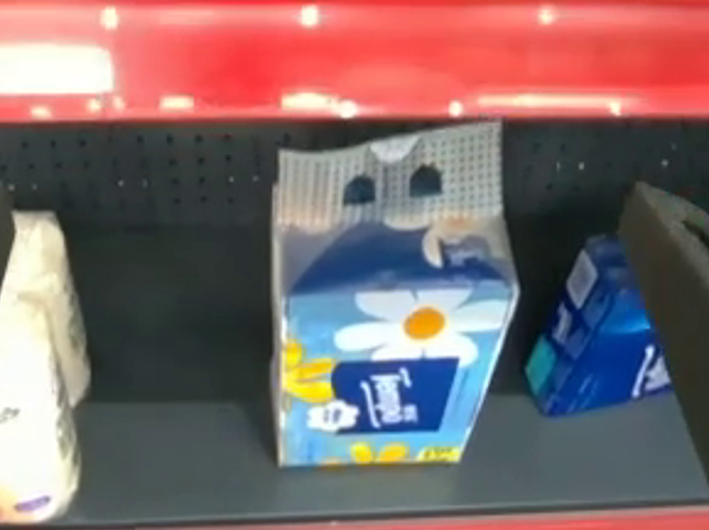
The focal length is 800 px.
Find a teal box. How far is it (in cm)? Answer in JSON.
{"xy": [396, 288], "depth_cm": 44.4}
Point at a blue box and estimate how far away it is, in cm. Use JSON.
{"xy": [599, 364], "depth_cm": 55.9}
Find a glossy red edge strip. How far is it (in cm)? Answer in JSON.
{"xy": [96, 55], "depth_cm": 25.0}
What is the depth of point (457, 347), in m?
0.48
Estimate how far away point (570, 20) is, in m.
0.25
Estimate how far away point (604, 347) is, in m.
0.54
